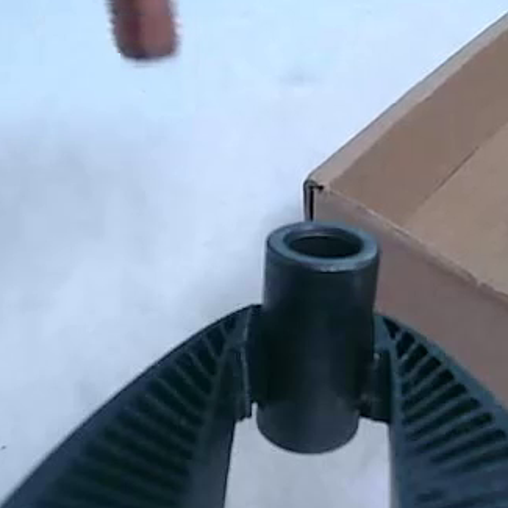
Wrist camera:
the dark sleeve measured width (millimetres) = 22
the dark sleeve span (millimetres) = 41
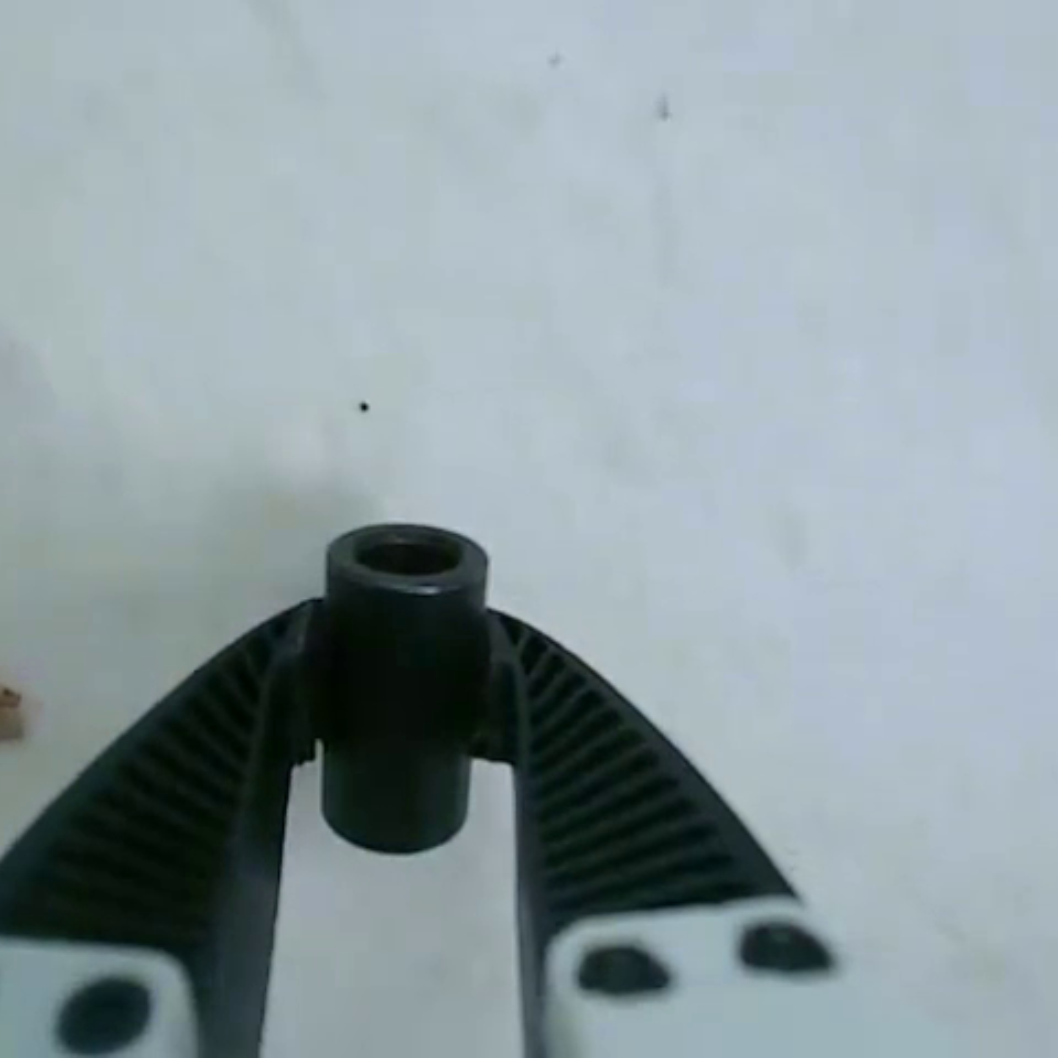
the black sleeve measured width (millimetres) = 22
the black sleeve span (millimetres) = 43
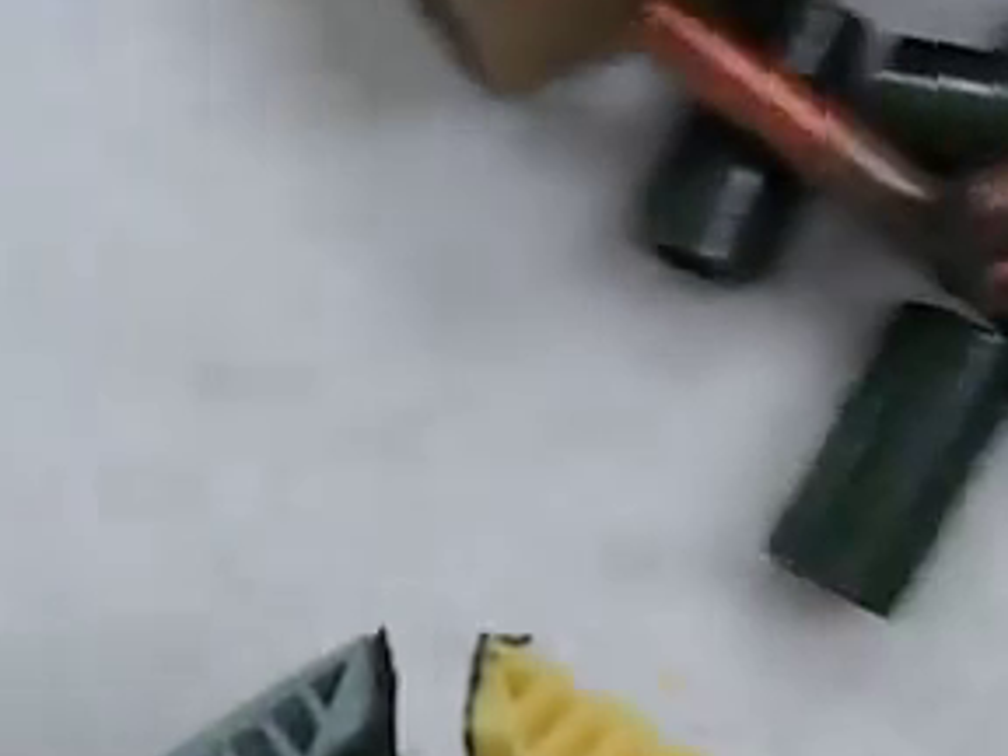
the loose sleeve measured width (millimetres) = 19
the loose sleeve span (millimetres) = 41
